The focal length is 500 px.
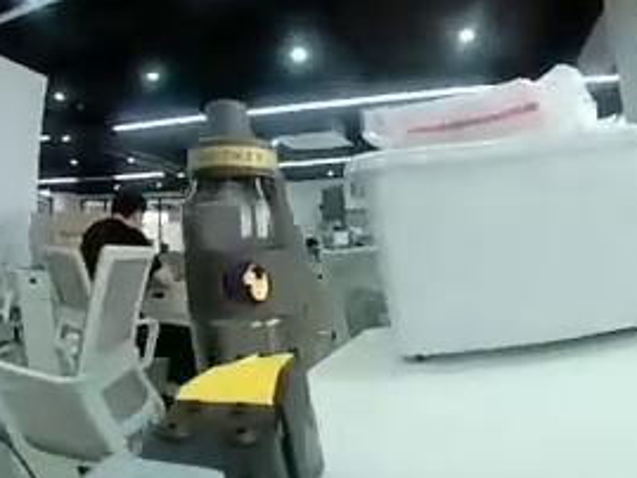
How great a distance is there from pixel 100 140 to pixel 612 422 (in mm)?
6397

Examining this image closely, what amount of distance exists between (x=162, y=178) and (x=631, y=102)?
4.99 metres

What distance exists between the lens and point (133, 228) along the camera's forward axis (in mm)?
2707

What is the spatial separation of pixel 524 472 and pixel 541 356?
12.45 inches

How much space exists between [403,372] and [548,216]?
0.26 meters

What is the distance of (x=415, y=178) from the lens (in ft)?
2.00

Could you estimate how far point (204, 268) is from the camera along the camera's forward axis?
295 millimetres

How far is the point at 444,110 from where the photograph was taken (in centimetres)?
65.8

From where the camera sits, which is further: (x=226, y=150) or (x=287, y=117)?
(x=287, y=117)

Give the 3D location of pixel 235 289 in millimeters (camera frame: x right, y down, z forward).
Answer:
(-50, 31, 291)

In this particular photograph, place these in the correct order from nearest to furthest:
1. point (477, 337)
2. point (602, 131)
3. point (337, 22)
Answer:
point (602, 131), point (477, 337), point (337, 22)

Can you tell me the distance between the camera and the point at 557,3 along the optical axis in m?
3.34

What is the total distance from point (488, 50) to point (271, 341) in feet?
14.96

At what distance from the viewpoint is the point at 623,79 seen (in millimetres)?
2736

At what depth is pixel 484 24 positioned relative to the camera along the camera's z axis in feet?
12.27

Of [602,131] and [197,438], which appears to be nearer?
[197,438]

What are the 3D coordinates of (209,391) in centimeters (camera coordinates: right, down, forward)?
(-2.6, 3.3, 10.5)

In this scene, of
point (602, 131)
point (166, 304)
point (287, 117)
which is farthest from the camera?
point (287, 117)

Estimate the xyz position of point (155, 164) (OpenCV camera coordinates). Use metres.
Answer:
(-2.017, -0.766, 5.817)

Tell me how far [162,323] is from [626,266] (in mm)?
2350

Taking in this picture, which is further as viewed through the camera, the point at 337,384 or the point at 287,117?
the point at 287,117

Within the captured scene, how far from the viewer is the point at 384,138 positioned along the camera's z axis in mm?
732

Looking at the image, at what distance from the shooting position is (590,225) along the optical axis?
0.55 meters
